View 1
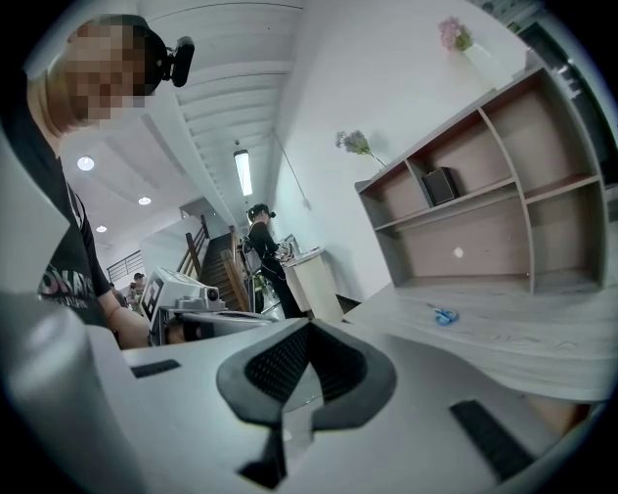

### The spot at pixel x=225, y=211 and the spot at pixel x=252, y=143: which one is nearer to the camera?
The spot at pixel x=252, y=143 is the nearer one.

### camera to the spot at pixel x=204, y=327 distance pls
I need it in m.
That's 0.11 metres.

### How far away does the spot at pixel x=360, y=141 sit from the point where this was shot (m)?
The spot at pixel x=360, y=141 sits about 0.50 metres away.

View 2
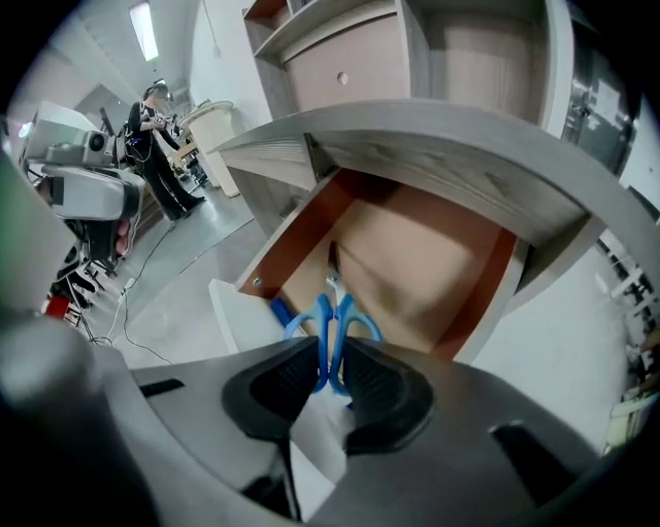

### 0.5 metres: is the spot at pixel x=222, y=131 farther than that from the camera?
yes

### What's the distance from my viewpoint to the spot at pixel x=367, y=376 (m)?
The camera is 0.07 metres from the spot at pixel x=367, y=376.

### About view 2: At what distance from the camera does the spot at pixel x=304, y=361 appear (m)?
I'd say 0.08 metres.

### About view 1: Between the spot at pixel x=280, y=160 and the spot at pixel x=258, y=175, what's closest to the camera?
It looks like the spot at pixel x=280, y=160 is nearer.

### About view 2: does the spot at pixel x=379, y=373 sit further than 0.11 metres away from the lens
no

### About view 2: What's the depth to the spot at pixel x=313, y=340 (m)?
Approximately 0.10 metres.

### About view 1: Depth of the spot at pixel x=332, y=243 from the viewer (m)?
It's about 1.28 metres away.

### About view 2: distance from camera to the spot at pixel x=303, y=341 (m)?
The spot at pixel x=303, y=341 sits about 0.09 metres away.

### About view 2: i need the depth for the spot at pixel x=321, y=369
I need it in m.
I'd say 0.10 metres.

